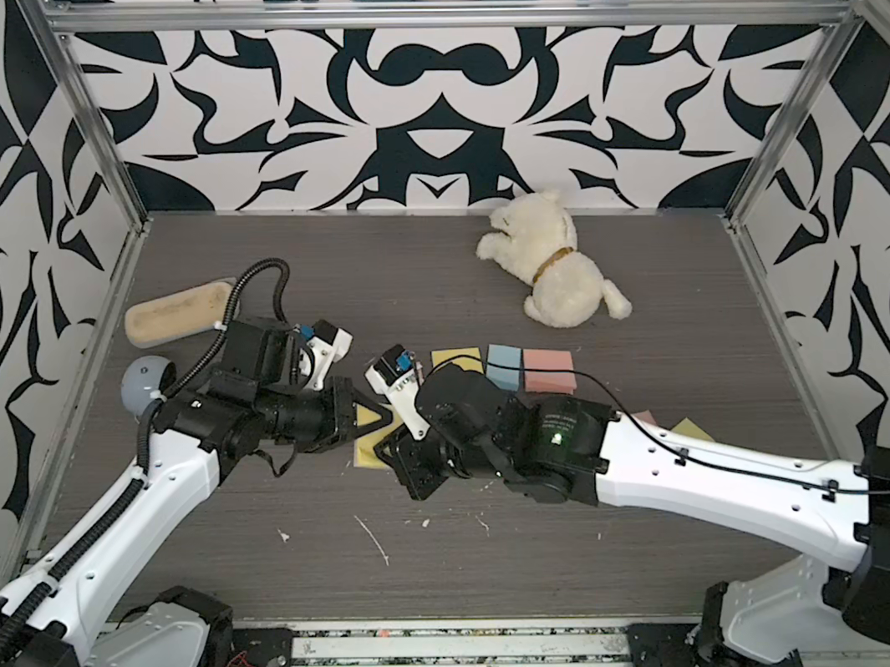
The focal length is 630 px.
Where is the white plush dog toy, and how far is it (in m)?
(534, 238), 1.054 m
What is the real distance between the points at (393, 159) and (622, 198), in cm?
46.2
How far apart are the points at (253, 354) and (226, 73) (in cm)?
59.9
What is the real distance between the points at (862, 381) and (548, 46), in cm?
69.2
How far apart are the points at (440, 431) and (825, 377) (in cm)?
80.2
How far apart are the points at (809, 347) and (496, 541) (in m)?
0.658
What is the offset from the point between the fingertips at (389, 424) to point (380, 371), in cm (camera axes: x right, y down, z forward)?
-0.6, -8.0, -11.1
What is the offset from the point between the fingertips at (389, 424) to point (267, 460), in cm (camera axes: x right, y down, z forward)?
-12.0, 1.0, -11.6
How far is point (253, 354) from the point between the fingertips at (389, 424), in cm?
21.5
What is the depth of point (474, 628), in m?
0.787
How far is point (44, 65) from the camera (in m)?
0.972
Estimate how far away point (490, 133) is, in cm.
113.3
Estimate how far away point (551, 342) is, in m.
1.034
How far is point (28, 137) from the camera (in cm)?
93.2
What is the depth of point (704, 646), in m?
0.662
